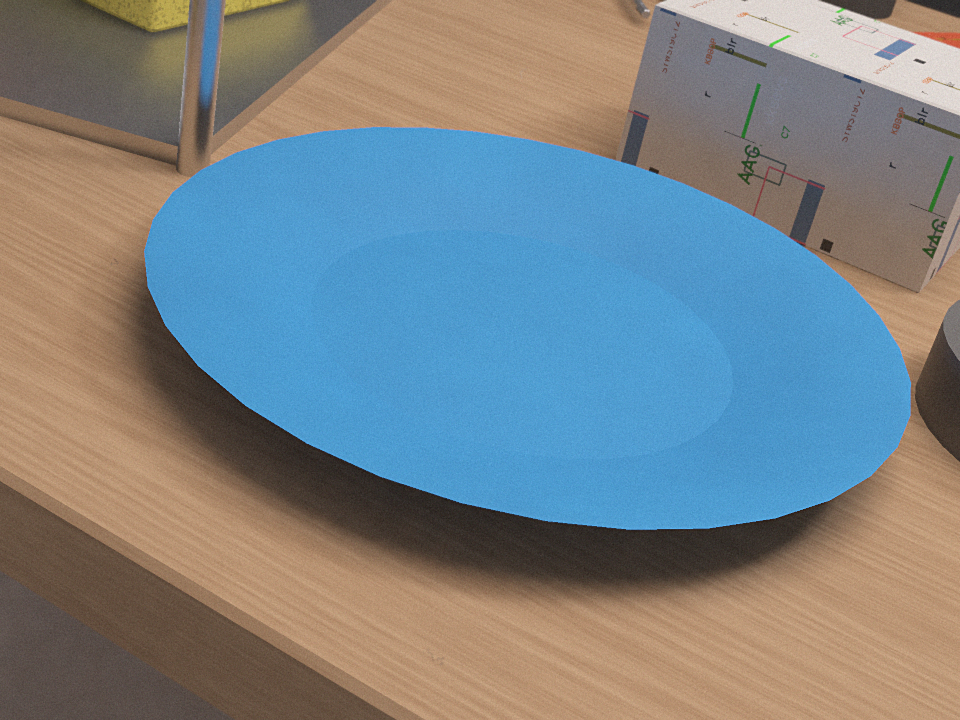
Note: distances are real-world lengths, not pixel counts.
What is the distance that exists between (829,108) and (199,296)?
234 millimetres

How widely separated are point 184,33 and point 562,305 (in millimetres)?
218

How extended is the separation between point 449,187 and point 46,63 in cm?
15.5

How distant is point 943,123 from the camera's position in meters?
0.46

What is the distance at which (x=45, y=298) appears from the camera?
0.37 m

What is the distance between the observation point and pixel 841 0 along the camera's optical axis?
0.78 m

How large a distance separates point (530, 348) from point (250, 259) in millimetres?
83

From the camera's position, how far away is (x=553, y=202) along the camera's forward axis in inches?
18.27

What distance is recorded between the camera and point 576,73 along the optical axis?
2.003 ft

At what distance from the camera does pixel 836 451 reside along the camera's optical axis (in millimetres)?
353

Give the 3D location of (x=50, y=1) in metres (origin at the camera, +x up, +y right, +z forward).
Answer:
(0.140, -0.168, 0.545)

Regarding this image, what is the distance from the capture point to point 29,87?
472mm

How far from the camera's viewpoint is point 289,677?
284mm

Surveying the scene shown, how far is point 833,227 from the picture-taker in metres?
0.49

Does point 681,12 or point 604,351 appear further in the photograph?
point 681,12

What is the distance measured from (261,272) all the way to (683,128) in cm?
18.8

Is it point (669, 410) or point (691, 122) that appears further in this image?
point (691, 122)

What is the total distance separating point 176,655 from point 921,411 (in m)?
0.23

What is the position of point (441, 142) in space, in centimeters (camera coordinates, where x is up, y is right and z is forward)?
(7.4, -1.3, 47.1)

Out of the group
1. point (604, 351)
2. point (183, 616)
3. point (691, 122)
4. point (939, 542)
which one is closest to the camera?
point (183, 616)

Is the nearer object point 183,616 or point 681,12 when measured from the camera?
point 183,616

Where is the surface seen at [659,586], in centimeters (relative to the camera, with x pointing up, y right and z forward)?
(-5.2, 4.1, 31.9)

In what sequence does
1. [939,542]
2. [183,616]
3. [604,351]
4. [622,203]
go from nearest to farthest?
1. [183,616]
2. [939,542]
3. [604,351]
4. [622,203]
